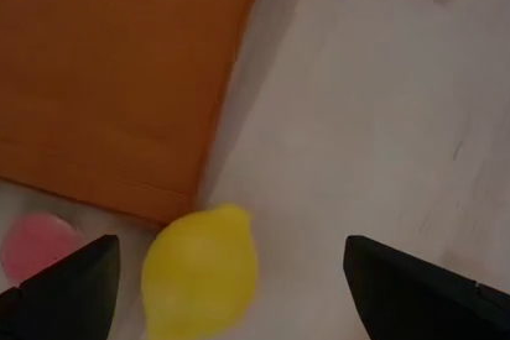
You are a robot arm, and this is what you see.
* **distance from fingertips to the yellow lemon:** 3.2 centimeters
